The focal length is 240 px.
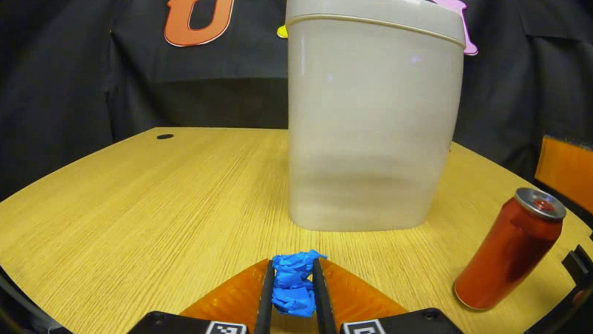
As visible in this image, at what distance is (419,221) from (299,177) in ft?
0.523

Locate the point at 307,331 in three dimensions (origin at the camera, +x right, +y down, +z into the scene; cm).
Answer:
(0.9, 13.5, 13.1)

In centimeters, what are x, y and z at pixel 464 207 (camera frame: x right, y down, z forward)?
(25.3, 6.8, 28.4)

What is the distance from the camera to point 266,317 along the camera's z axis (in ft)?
0.273

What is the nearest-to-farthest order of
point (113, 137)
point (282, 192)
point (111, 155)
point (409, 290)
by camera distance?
point (409, 290) → point (282, 192) → point (111, 155) → point (113, 137)

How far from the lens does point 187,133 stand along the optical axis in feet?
2.092

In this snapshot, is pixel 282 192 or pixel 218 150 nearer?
pixel 282 192

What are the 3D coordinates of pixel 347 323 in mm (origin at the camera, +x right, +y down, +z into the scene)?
(19, 67, 69)

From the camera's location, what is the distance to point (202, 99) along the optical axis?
2.296 ft

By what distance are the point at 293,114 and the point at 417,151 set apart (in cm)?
12.7

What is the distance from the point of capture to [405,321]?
64 mm

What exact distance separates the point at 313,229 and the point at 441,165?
6.36 inches

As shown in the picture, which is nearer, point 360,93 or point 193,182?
point 360,93

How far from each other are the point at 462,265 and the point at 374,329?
0.194m

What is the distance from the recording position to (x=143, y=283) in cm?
14.9

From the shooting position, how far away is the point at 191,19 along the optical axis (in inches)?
23.86

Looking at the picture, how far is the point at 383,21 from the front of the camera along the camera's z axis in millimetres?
152

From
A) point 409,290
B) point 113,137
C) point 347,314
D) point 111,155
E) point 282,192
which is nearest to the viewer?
point 347,314

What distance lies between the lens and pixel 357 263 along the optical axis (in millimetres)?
200

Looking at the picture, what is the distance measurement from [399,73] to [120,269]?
0.326 m

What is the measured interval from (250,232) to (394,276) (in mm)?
156

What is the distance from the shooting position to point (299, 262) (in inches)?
5.65

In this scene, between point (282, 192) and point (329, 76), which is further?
point (282, 192)
